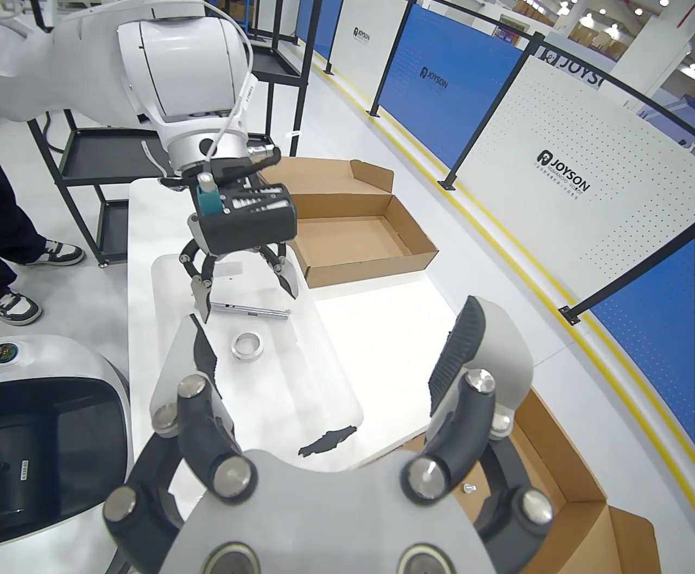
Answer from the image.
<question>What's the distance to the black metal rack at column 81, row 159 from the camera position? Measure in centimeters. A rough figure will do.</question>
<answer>In this image, the depth of the black metal rack at column 81, row 159 is roughly 82 cm.</answer>
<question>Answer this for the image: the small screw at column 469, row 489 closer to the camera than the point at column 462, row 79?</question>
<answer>yes</answer>
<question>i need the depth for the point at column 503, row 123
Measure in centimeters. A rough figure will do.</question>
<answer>The distance between the lens and the point at column 503, row 123 is 198 cm.</answer>
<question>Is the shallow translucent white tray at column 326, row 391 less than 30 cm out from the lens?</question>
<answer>no</answer>
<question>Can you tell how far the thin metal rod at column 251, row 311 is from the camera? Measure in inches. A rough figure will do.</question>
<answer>The depth of the thin metal rod at column 251, row 311 is 17 in.</answer>
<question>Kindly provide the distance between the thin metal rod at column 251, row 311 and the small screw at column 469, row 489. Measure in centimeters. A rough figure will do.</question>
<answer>distance from the thin metal rod at column 251, row 311 to the small screw at column 469, row 489 is roughly 42 cm</answer>
